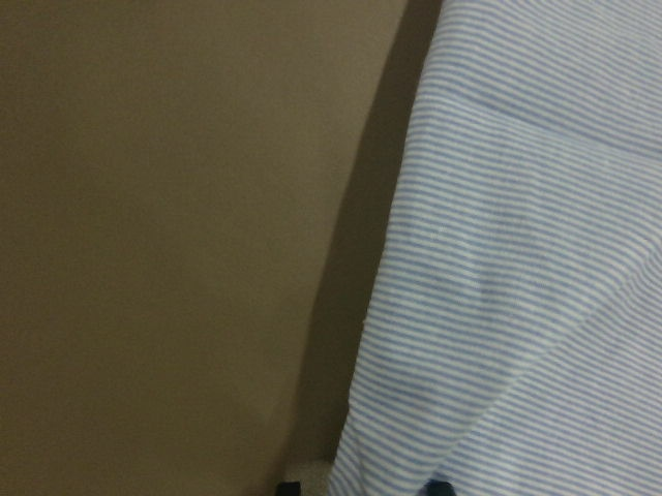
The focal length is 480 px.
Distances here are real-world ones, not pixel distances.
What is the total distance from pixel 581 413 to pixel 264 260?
117mm

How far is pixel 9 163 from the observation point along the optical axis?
13.6 cm

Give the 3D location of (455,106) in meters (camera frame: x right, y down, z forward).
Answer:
(0.038, -0.044, 0.148)

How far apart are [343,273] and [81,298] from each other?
0.08 meters

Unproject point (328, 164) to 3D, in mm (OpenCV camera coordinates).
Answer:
(-1, -28, 158)

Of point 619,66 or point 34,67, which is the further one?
point 619,66

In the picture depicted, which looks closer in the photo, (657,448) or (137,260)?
(137,260)

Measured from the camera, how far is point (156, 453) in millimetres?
145

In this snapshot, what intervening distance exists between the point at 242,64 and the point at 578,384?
0.499 feet

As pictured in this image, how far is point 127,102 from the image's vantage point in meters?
0.14

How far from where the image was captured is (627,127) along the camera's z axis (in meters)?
0.16

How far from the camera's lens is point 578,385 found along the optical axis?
0.528 feet

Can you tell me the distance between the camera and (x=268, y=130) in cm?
15.4

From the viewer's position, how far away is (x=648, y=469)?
6.40 inches

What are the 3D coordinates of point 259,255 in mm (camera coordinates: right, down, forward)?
(-23, 2, 153)

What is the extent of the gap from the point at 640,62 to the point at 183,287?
170 millimetres

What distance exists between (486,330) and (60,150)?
0.13 m

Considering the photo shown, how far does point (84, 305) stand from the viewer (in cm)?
14.0

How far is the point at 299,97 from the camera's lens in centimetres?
15.6

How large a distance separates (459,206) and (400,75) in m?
0.05

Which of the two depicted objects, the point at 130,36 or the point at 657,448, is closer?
the point at 130,36
